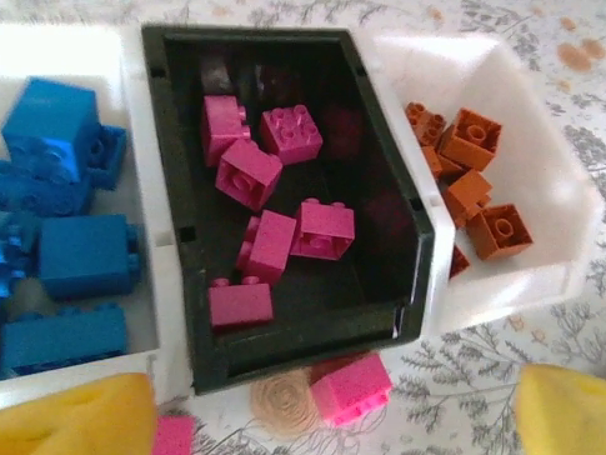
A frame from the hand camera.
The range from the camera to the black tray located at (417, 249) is 23.6 centimetres.
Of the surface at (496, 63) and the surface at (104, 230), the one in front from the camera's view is the surface at (104, 230).
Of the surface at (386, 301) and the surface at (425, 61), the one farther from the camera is the surface at (425, 61).
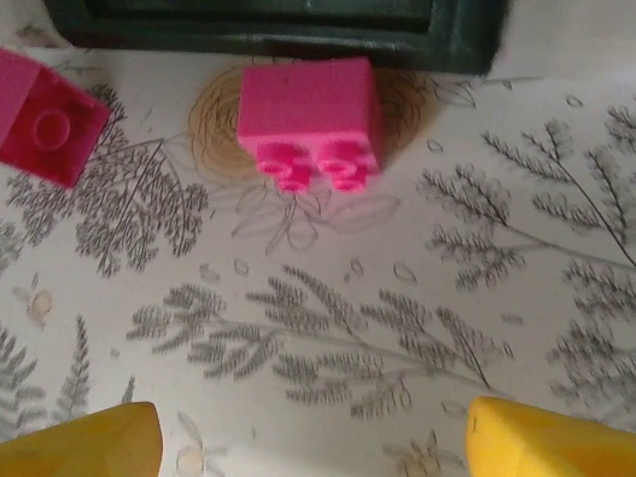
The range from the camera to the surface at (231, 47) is 11.9 centimetres.
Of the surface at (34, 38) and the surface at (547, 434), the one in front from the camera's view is the surface at (547, 434).
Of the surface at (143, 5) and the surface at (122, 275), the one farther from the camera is the surface at (122, 275).
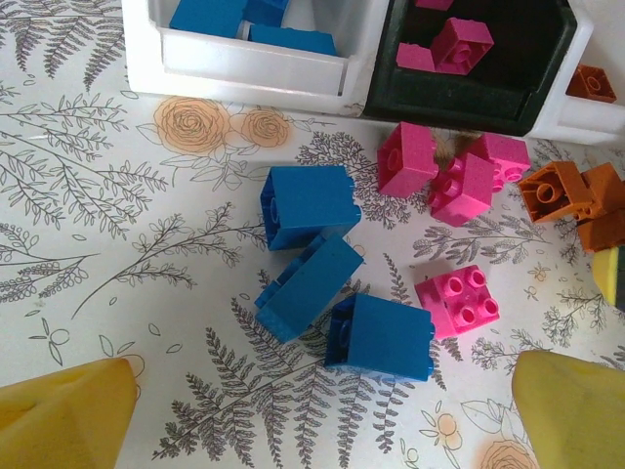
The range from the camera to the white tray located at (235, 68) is 18.5 centimetres.
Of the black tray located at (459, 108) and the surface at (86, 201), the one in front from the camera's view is the surface at (86, 201).
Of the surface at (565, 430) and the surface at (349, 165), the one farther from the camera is the surface at (349, 165).
